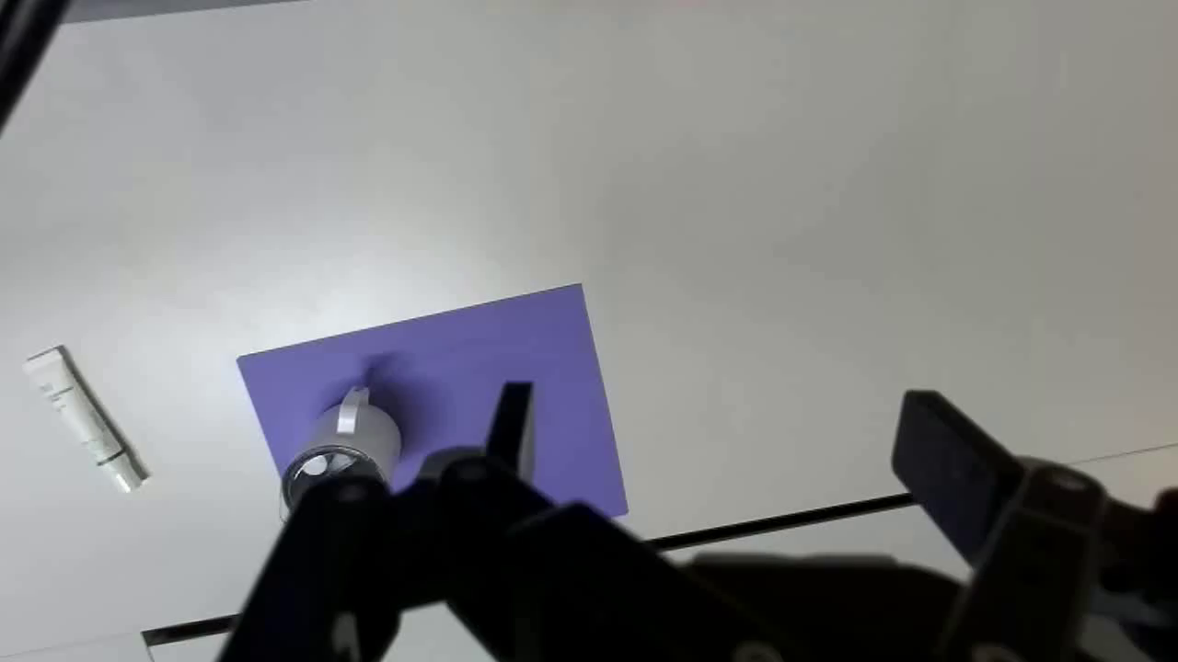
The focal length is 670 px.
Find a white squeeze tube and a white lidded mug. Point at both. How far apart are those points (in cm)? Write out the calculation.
White squeeze tube: pixel (78, 415), depth ≈ 59.7 cm
White lidded mug: pixel (368, 436), depth ≈ 58.1 cm
Gap in the image plane ≈ 26.2 cm
Depth gap = 59.7 - 58.1 = 1.6 cm
Distance = √(gap in the image plane² + depth gap²) = √(26.2² + 1.6²) = 26.2 cm
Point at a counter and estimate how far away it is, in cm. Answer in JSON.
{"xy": [736, 231], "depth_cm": 64.6}
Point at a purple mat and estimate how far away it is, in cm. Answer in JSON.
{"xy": [479, 349], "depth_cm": 64.5}
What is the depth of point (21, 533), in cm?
63.7
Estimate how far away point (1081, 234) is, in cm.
69.9
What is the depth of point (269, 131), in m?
0.56
